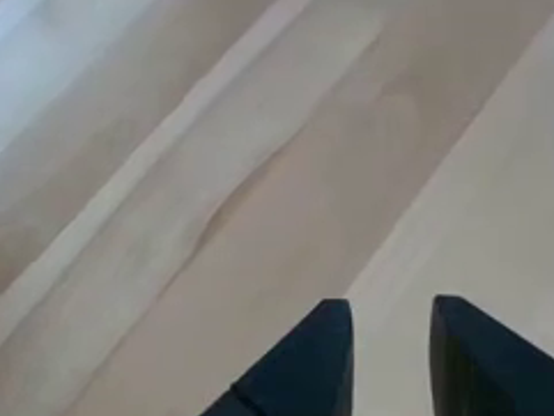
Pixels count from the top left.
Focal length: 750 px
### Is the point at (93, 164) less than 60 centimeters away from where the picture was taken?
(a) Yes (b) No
a

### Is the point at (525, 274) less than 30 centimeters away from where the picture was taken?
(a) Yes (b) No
a

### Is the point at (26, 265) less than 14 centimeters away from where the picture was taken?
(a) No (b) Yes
a

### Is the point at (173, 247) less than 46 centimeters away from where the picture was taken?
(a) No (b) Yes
b

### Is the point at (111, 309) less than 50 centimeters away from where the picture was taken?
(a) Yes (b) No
a

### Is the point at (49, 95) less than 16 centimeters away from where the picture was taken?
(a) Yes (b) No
b

